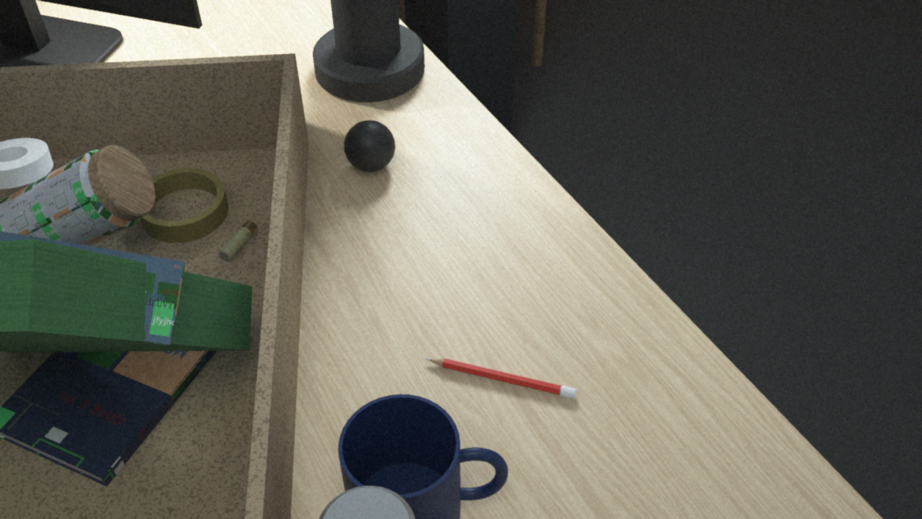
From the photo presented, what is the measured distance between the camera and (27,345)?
2.395 feet

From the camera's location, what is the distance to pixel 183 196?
3.321ft

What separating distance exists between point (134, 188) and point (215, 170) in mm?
173

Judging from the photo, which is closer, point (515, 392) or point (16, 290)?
point (16, 290)

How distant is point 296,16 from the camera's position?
1269 mm

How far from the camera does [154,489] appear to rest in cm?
76.4

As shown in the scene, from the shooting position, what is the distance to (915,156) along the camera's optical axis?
230.7 centimetres

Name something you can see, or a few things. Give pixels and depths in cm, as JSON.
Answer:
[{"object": "book", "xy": [96, 406], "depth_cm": 80.6}, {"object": "jar", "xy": [82, 199], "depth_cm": 84.4}]

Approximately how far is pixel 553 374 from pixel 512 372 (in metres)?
0.037

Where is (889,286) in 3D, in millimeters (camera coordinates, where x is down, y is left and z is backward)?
(58, -919, -2004)

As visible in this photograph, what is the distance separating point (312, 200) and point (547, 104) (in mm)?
1532

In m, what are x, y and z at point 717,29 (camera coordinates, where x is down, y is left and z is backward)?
(-0.666, -0.741, -2.707)

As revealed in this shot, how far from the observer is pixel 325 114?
1.117 meters

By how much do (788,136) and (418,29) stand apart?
38.45 inches

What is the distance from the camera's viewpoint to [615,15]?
9.052 ft

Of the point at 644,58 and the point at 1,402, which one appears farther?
the point at 644,58

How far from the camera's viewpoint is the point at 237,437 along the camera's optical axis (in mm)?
799
